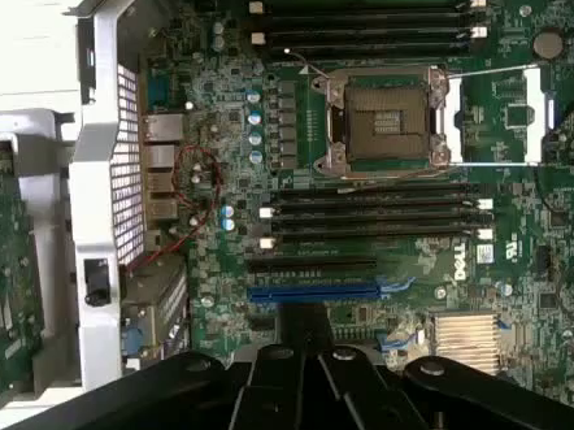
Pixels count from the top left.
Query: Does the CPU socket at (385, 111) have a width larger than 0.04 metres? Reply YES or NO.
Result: YES
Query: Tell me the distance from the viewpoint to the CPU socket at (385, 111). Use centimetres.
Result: 35.5 centimetres
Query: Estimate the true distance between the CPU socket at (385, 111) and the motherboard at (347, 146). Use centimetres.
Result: 3.6 centimetres
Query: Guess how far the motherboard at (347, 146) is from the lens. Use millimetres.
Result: 356 millimetres
